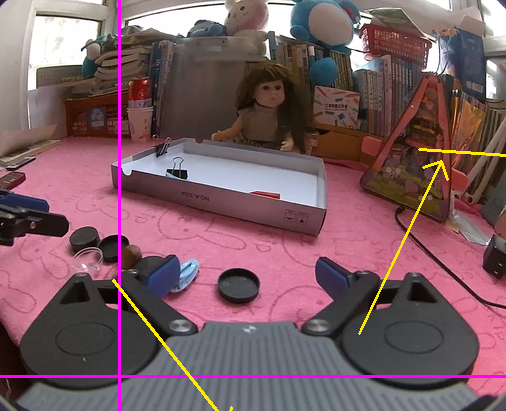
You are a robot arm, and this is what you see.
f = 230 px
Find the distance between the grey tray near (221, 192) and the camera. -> 10.5 inches
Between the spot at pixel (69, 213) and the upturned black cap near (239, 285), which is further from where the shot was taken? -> The spot at pixel (69, 213)
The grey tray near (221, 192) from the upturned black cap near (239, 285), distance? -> 4.7 inches
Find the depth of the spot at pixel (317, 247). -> 9.5 inches
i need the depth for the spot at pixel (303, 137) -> 19.8 inches
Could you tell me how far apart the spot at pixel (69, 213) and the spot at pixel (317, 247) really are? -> 12.1 inches
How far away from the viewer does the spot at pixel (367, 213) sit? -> 12.8 inches
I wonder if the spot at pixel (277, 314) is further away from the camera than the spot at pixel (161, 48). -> No
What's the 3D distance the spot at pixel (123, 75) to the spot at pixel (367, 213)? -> 28.3 inches
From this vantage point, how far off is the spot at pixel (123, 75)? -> 22.0 inches
